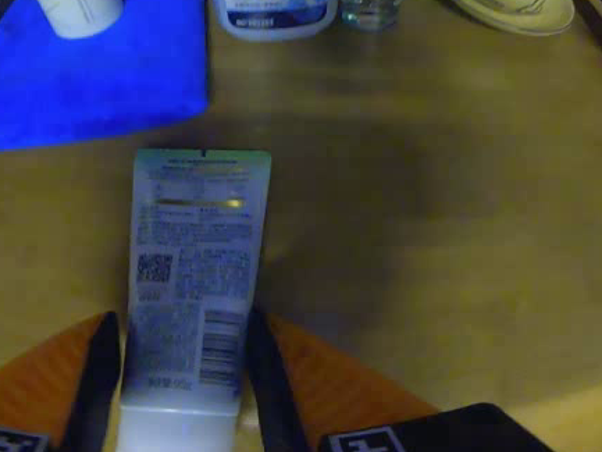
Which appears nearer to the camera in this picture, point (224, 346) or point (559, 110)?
point (224, 346)

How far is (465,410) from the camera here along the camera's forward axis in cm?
8.6

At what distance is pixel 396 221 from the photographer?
0.594ft

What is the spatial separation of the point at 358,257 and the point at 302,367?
0.068m

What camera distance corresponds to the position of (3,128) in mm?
176

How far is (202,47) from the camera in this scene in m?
0.195

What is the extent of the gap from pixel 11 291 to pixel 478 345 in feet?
0.622

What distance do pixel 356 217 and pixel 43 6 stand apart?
192 mm

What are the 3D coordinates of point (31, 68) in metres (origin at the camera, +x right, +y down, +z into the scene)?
(-0.128, -0.084, 0.178)

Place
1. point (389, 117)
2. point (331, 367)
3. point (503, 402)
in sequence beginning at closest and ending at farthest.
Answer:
point (331, 367), point (503, 402), point (389, 117)

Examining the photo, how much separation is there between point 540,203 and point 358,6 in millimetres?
138

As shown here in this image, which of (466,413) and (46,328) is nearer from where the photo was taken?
(466,413)

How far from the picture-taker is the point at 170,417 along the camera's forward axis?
12.5 centimetres

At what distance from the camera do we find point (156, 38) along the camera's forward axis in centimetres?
19.1

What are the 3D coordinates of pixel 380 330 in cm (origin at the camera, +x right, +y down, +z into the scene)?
(3.1, 4.5, 16.6)

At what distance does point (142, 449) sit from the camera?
0.398ft

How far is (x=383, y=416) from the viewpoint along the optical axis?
0.095 metres
